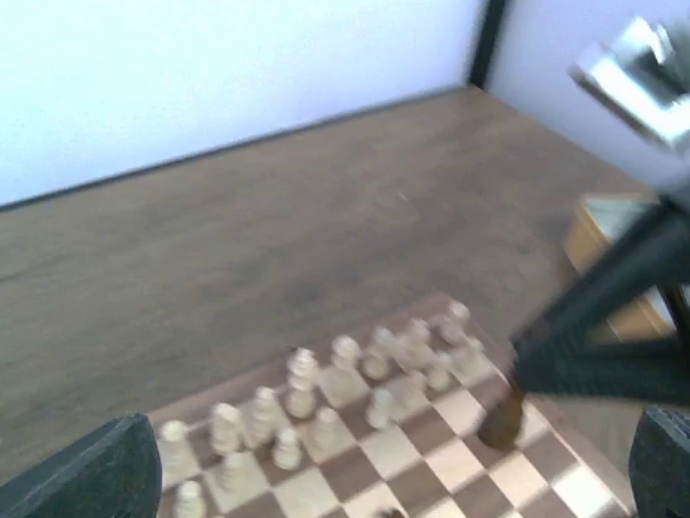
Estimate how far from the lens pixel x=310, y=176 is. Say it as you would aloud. Sixty-five centimetres.
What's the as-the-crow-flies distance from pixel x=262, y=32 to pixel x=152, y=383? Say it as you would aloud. Forty-one centimetres.
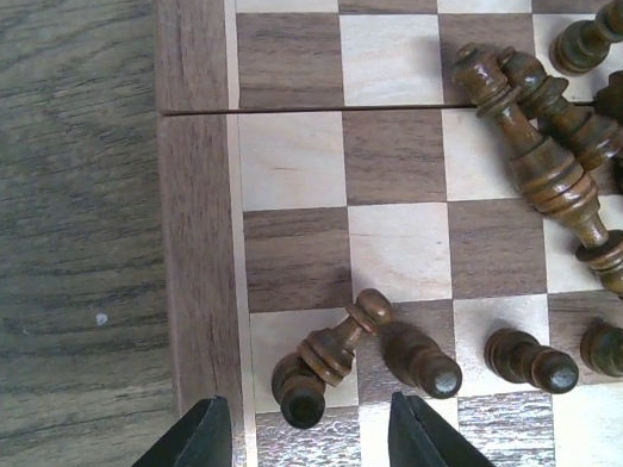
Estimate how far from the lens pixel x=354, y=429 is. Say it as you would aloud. Fourteen centimetres.
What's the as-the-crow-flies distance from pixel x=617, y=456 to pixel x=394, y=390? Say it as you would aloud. Eight centimetres.
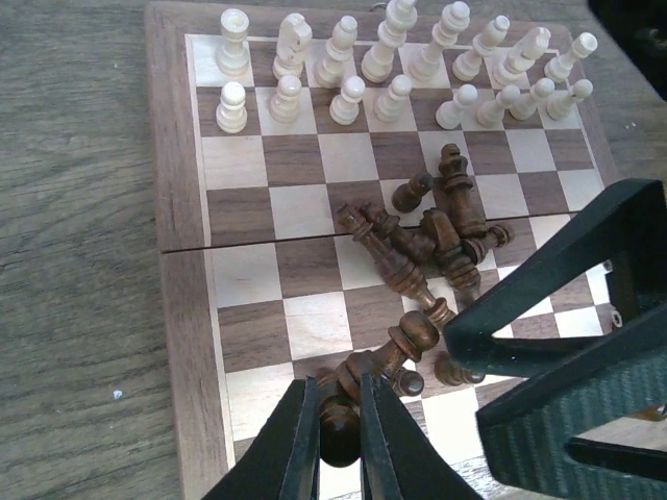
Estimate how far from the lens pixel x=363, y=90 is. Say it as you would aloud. Twenty-one centimetres.
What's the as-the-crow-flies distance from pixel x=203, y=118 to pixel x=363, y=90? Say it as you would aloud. Eight centimetres.
